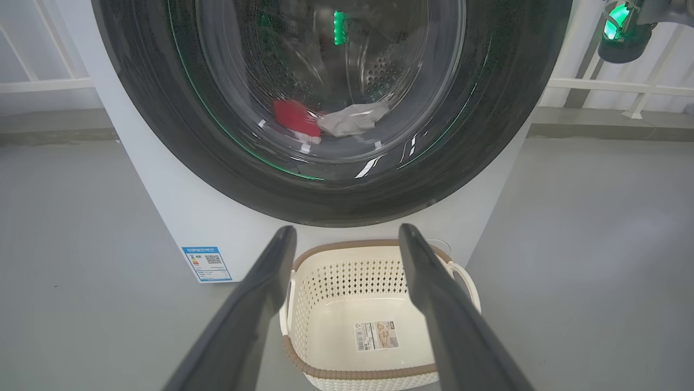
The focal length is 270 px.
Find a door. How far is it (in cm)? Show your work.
Location: (162, 108)
Edges: (140, 113), (529, 113)
Apparent span = 529 − 140 = 389 px
Physical span ≈ 46.1 cm
Distance = focal length × physical span ÷ apparent span = 270 × 46.1 ÷ 389 = 32.0 cm
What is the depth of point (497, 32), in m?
0.28
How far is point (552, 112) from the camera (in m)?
1.30
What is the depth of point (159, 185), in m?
0.40
